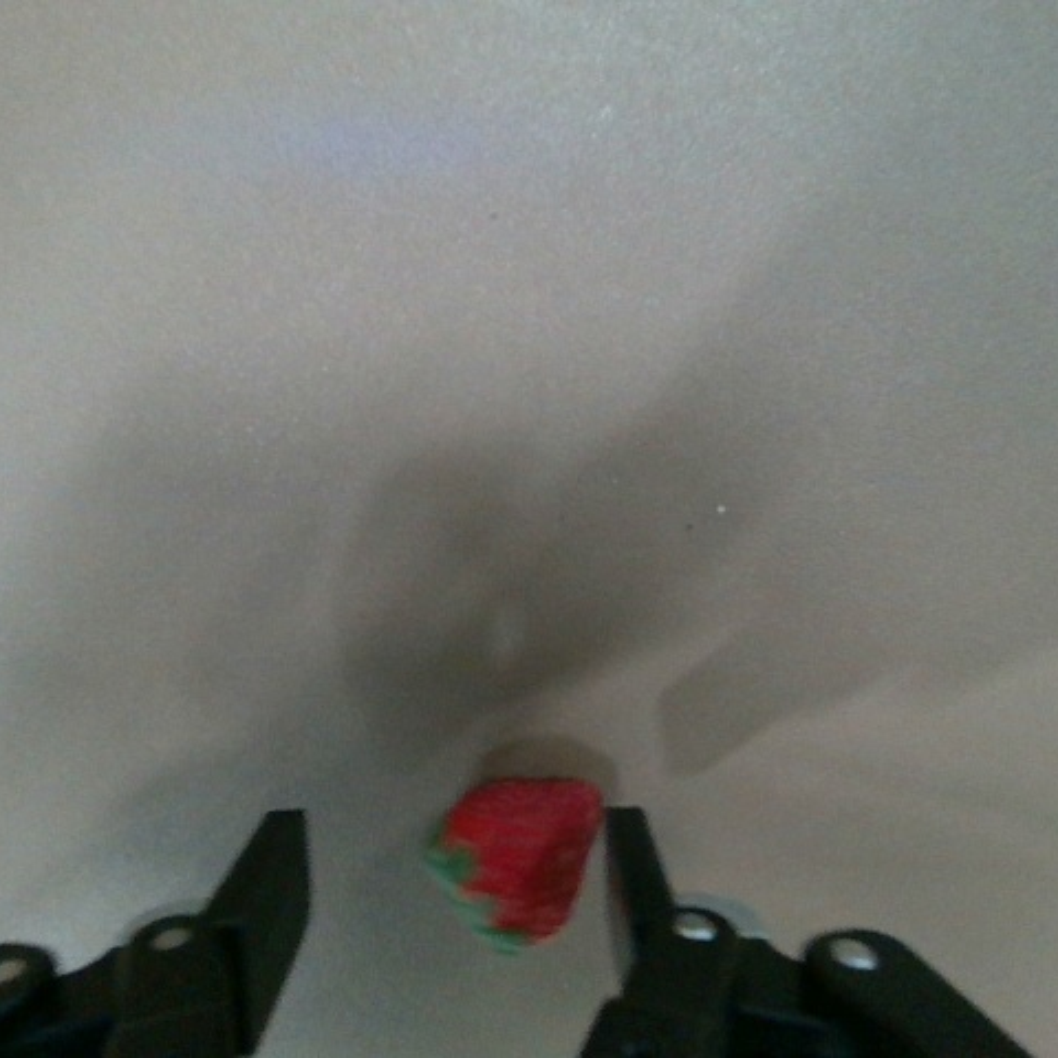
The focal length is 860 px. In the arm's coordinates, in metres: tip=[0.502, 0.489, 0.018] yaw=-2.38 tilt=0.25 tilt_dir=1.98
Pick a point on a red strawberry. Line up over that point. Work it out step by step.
Red strawberry: at (510, 849)
Going straight down, the gripper lands at: (457, 834)
Gap right in the image ≈ 0.011 m
Gap up in the image ≈ 0.000 m
Image right, in the arm's axes = (cos(yaw), sin(yaw)) = (cos(-2.38), sin(-2.38)) = (-0.724, -0.690)
Image up, in the arm's axes = (-sin(yaw), cos(yaw)) = (0.690, -0.724)
Move = gap right × image right + gap up × image up = 0.011 × (-0.724, -0.690) + 0.000 × (0.690, -0.724) = (-0.008, -0.008) m
Goal = tip + move = (0.502, 0.489) + (-0.008, -0.008) = (0.494, 0.481) m
Length of the move = √((-0.008)² + (-0.008)²) = 0.011 m
Lined up before moving (within 0.02 m)? 0.011 < 0.02, so yes
